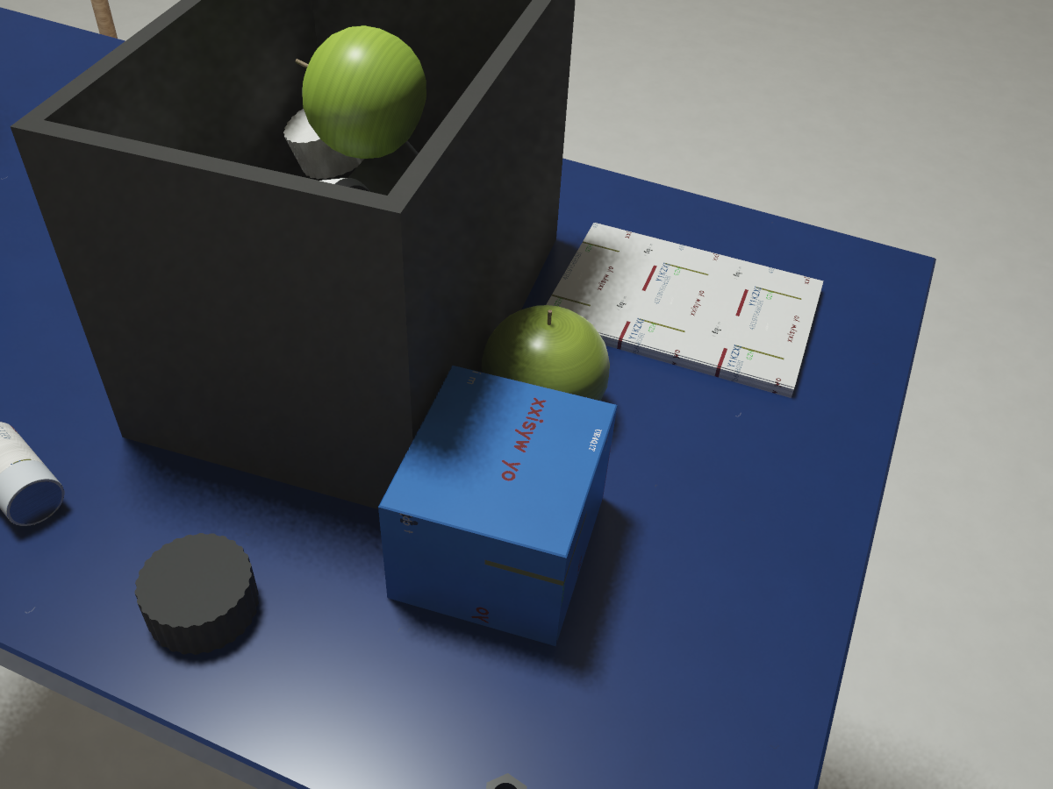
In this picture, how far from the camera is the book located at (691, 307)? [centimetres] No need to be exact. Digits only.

73

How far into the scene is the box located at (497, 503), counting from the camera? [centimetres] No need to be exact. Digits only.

50

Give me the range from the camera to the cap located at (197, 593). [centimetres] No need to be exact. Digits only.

52

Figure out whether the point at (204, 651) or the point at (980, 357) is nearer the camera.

point at (204, 651)

